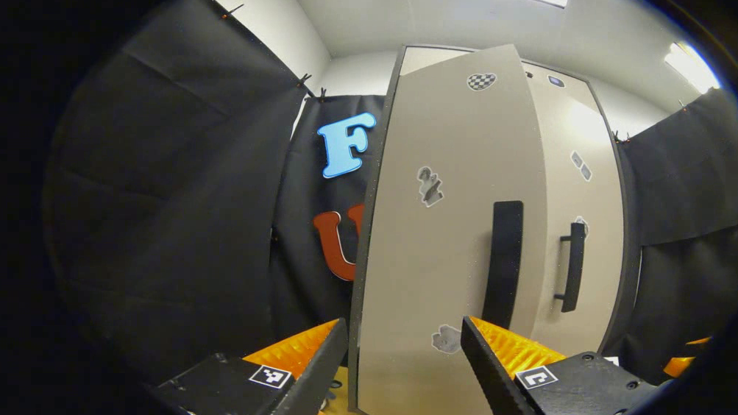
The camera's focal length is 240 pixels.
1. what is distance of the spot at (248, 316) to the camera
[inches] Roughly is fine. Tell me briefly.
That's 28 inches.
2. Which is further into the scene, the spot at (342, 107) or the spot at (218, 299)? Tell me briefly.
Looks like the spot at (342, 107).
3. I'd like the distance from the camera to the spot at (226, 269). [inches] Roughly is fine. Tell me briefly.
Approximately 26 inches.
4. Checking: how far is the spot at (228, 268) from the spot at (218, 299)? [inches] Roughly is fine. Tell me briefly.
~5 inches
